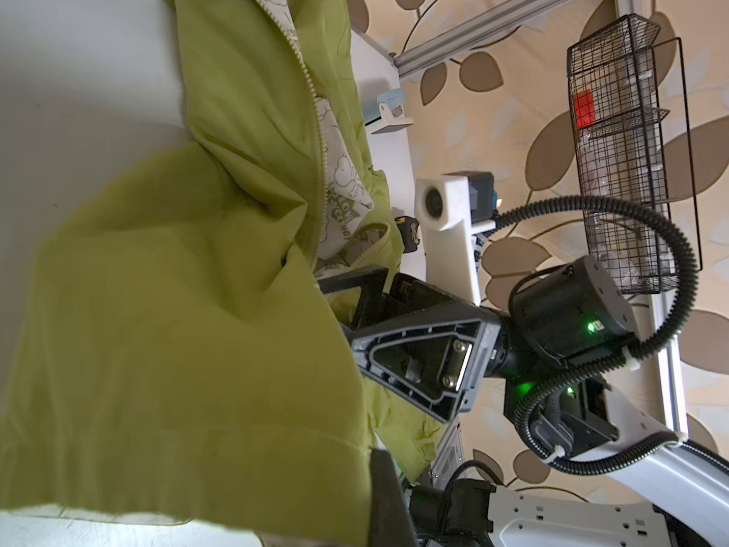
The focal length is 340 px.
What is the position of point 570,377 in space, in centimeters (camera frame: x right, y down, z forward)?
(15.2, 7.1, 24.8)

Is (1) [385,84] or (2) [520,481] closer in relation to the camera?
(1) [385,84]

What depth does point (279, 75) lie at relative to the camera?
0.281m

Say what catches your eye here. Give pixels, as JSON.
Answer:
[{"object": "green cloth", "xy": [174, 316]}]

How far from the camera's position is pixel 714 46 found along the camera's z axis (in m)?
0.535

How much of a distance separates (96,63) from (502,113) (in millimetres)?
684

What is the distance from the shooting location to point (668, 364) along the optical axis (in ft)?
1.950

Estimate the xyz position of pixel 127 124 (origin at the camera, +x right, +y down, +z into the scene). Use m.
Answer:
(-0.184, -0.108, 0.266)

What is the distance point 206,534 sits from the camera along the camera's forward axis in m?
0.278

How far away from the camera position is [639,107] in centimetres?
55.0

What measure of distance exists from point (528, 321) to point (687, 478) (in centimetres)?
18.4

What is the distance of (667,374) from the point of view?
596mm

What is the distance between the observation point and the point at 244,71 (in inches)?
11.16

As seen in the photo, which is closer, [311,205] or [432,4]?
[311,205]

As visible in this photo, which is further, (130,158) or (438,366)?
(130,158)

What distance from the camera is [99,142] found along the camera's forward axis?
9.79 inches

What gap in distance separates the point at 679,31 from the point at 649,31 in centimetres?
4.3

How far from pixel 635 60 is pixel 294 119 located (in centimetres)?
60.5
